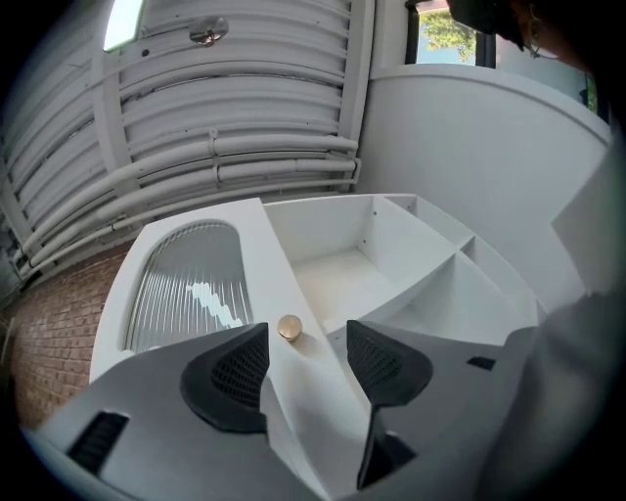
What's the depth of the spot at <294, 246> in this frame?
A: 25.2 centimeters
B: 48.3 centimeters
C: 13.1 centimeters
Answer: B
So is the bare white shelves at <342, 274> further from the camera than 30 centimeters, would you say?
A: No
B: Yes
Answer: B
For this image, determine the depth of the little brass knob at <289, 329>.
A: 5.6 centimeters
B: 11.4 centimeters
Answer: B
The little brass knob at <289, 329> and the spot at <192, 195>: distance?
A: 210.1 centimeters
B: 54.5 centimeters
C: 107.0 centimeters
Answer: C
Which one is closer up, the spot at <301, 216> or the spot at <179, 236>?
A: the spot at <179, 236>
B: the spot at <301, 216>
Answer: A
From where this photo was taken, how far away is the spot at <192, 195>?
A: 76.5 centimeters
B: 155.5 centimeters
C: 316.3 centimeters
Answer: A
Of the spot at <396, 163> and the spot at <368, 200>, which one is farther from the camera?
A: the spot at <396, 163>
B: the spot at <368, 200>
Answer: A
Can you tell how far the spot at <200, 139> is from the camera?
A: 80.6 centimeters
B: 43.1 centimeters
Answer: A
